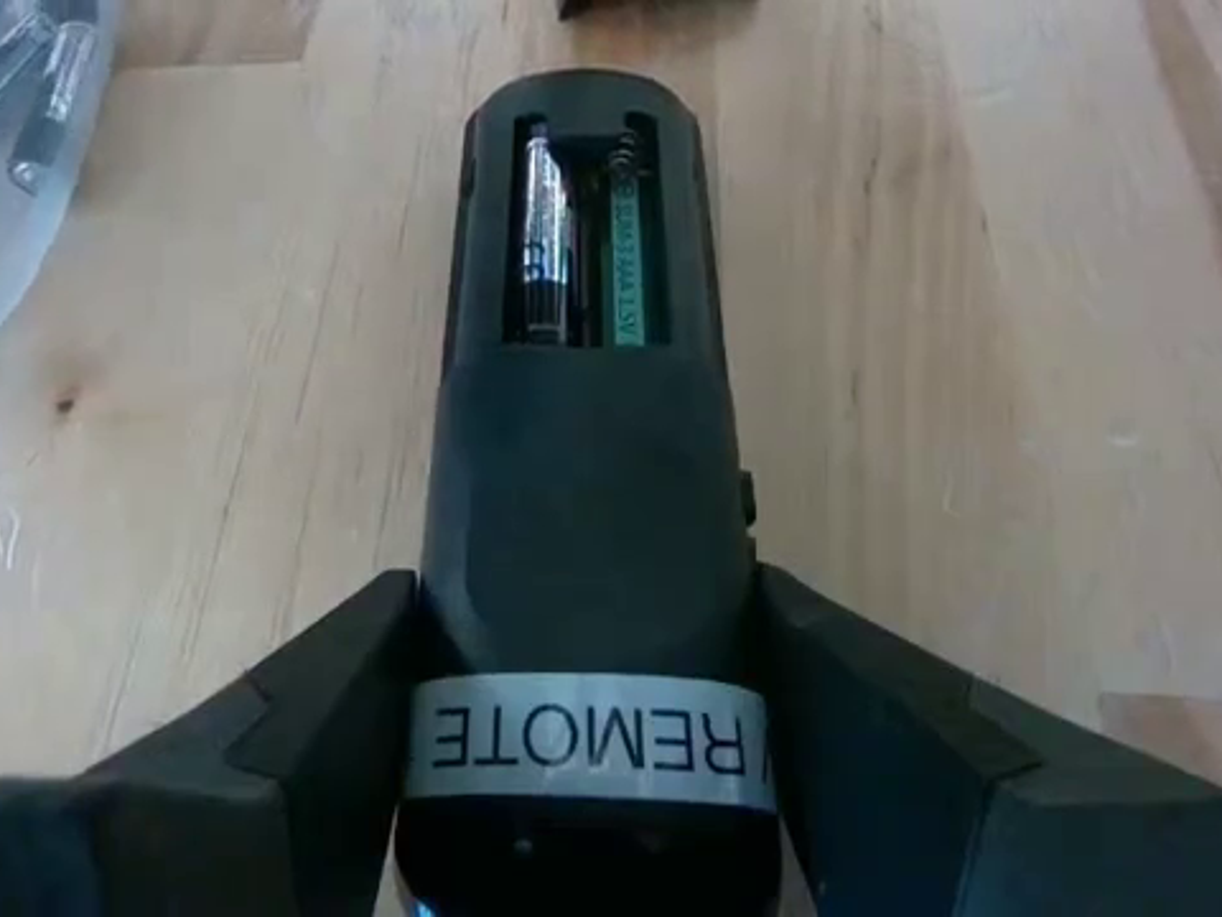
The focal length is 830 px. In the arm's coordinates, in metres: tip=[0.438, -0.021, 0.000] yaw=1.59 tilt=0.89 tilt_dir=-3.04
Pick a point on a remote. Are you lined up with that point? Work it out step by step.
Remote: pixel (589, 408)
Going straight down, the gripper lands at: (573, 609)
Error right in the image ≈ 0.003 m
Error up in the image ≈ 0.020 m
Image right, in the arm's axes = (cos(yaw), sin(yaw)) = (cos(1.59), sin(1.59)) = (-0.019, 1.000)
Image up, in the arm's axes = (-sin(yaw), cos(yaw)) = (-1.000, -0.019)
Move = error right × image right + error up × image up = 0.003 × (-0.019, 1.000) + 0.020 × (-1.000, -0.019) = (-0.020, 0.003) m
Goal = tip + move = (0.438, -0.021) + (-0.020, 0.003) = (0.418, -0.018) m
Distance to move = √((-0.020)² + 0.003²) = 0.02022 m
Lined up (within 0.02 m)? 0.02022 ≥ 0.02, so no
